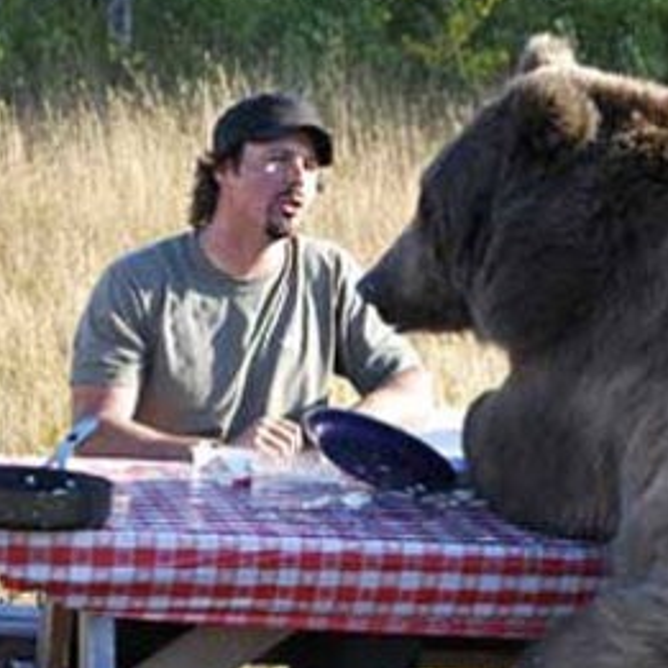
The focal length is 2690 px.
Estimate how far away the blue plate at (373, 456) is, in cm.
506.2
